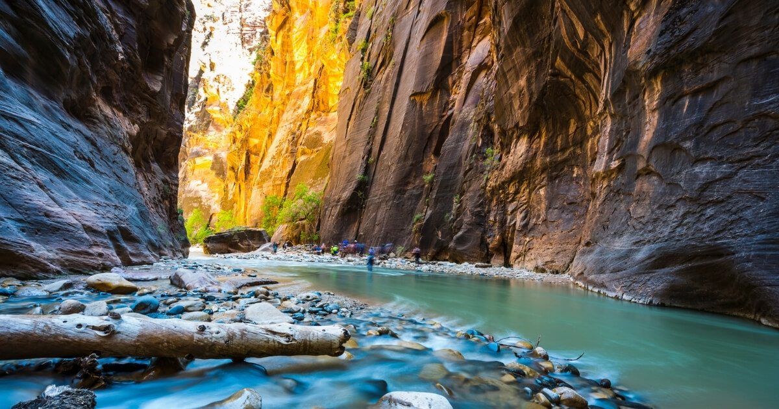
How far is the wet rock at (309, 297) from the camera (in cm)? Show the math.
Endpoints: (296, 297), (320, 296)
True size ~ 37.8 cm
Size in pixels = sqrt((320 - 296)**2 + (297 - 296)**2) = 24 px
Focal length ~ 340 px
Distance from the camera = focal length * true size / size in pixels = 340 * 37.8 / 24 = 535.5 cm
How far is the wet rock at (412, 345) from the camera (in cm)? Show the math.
Endpoints: (397, 343), (427, 349)
True size ~ 30.2 cm
Size in pixels = sqrt((427 - 397)**2 + (349 - 343)**2) = 31 px
Distance from the camera = focal length * true size / size in pixels = 340 * 30.2 / 31 = 331.2 cm
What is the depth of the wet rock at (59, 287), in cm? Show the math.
Endpoints: (43, 289), (72, 282)
True size ~ 38.6 cm
Size in pixels = sqrt((72 - 43)**2 + (289 - 282)**2) = 30 px
Distance from the camera = focal length * true size / size in pixels = 340 * 38.6 / 30 = 437.5 cm
